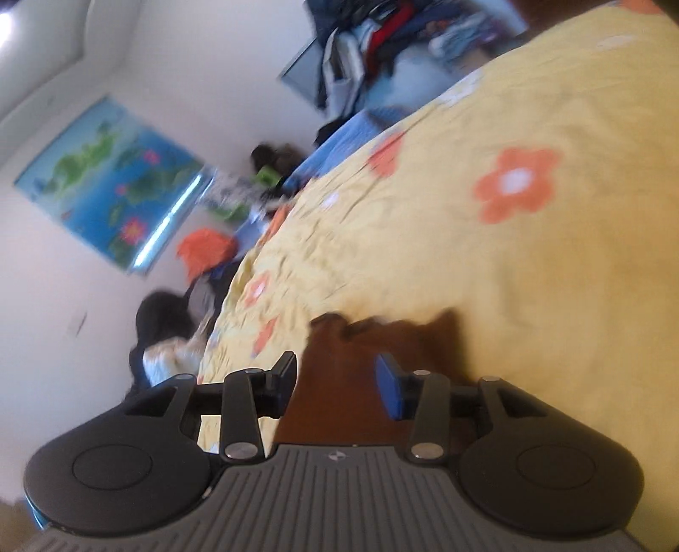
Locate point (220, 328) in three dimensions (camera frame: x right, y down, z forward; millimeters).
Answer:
(-285, 108, 740)

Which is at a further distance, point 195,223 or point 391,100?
point 195,223

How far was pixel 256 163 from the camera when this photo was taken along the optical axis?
2816 mm

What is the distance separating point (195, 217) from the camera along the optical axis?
7.901 ft

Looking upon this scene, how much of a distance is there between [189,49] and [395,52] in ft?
6.266

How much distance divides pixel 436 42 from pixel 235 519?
6.514ft

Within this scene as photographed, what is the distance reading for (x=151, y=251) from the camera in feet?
7.004

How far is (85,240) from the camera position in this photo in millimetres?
1805

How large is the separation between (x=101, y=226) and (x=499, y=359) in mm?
2613

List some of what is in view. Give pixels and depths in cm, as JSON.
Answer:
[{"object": "blue poster", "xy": [110, 186], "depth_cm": 199.5}]

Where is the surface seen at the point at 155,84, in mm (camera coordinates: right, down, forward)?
(-1828, -2020, 2341)

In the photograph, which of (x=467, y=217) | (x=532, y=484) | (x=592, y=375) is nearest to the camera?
(x=532, y=484)

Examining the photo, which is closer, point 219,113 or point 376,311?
point 376,311

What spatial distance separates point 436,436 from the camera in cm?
6.1

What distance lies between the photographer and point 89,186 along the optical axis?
1874mm

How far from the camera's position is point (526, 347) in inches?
6.73

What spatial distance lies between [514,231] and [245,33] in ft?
8.938

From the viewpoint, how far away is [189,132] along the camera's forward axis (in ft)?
8.298
